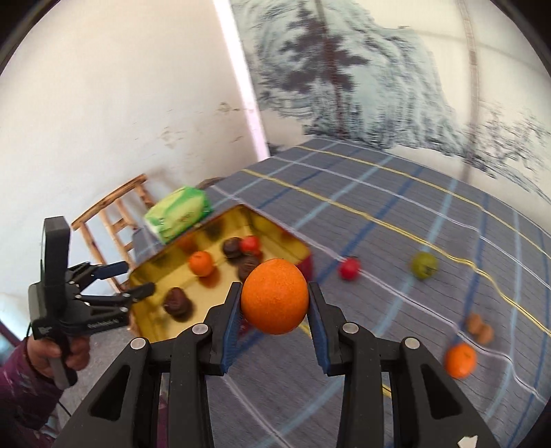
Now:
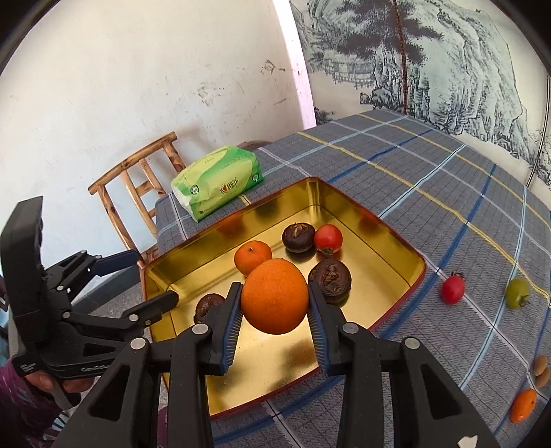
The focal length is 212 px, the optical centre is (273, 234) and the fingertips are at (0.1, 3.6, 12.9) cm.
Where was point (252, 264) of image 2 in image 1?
[198, 266]
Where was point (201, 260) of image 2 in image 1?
[168, 269]
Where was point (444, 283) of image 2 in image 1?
[342, 265]
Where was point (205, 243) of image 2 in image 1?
[170, 257]
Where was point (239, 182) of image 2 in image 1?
[193, 214]
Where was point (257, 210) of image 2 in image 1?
[205, 232]
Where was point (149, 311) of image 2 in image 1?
[136, 292]
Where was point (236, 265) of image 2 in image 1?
[190, 268]
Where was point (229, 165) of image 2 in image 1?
[185, 202]
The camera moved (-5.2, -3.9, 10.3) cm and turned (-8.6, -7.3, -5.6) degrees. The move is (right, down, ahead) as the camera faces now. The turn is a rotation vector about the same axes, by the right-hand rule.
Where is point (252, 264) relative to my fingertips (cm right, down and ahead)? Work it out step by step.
In image 1: (198, 266)
Lens distortion: small
Corrected for the turn = (198, 266) rotated by (8.6, 7.3, 5.6) degrees = (227, 228)
Shift in y = 228 − 264 = -36 px
Pixels from centre = 228 − 234 = -6 px
Depth = (focal length × move down − pixels from centre × move ahead) / shift = (212 × (-3.9) − (-6) × 10.3) / (-36) = (-826.8 − (-61.8)) / (-36) = -765 / (-36) = 21.2 cm
Right of the camera = (x − centre x) × depth / focal length = (252 − 273) × 21.2 / 212 = -2.1 cm
Down from the camera = (y − centre y) × depth / focal length = (264 − 234) × 21.2 / 212 = 3.0 cm
Offset = (right, down, depth) − fingertips = (-2.1, 3.0, 21.2) − (0.1, 3.6, 12.9) = (-2.2, -0.6, 8.3) cm
Between the fingers? no
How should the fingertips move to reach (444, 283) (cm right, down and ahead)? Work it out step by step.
In image 1: (342, 265)
Lens distortion: too large to triangulate
Depth ≈ 15.8 cm
Right of the camera ≈ 17.2 cm
Down from the camera ≈ 4.9 cm
Offset = (right, down, depth) − fingertips = (17.2, 4.9, 15.8) − (0.1, 3.6, 12.9) = (17.1, 1.3, 2.9) cm
Between the fingers? no
